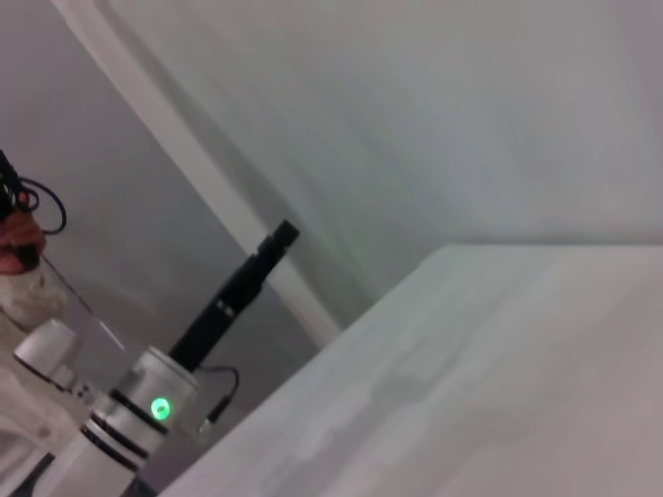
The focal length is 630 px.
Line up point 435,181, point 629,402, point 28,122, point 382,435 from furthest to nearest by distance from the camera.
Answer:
point 28,122, point 435,181, point 382,435, point 629,402

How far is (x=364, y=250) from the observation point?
1.181 m

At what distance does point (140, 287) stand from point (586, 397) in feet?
4.323

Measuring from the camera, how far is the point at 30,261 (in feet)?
3.478

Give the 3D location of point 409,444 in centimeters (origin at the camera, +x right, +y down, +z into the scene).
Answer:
(5.8, 15.8, 51.1)

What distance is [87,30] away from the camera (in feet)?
4.944

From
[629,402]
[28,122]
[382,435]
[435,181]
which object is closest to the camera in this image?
[629,402]

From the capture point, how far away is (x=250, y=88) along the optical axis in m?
1.100

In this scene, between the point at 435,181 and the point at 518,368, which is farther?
the point at 435,181

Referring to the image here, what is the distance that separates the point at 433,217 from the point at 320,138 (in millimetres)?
245

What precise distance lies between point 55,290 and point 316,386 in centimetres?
62.6

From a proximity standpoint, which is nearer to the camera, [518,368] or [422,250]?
[518,368]

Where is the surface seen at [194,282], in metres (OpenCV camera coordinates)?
(-0.372, 0.083, 1.618)

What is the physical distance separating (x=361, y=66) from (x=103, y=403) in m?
0.491

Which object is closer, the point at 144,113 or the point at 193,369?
the point at 193,369

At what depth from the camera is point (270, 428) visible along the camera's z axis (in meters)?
0.705

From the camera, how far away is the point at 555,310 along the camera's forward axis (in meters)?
0.542

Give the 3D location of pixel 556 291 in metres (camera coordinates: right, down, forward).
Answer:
(0.196, 0.037, 0.567)

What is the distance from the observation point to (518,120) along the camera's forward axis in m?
0.606

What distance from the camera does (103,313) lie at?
5.045 ft

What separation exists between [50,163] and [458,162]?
3.726ft

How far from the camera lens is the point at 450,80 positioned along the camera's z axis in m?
0.647

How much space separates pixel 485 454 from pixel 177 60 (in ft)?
3.658
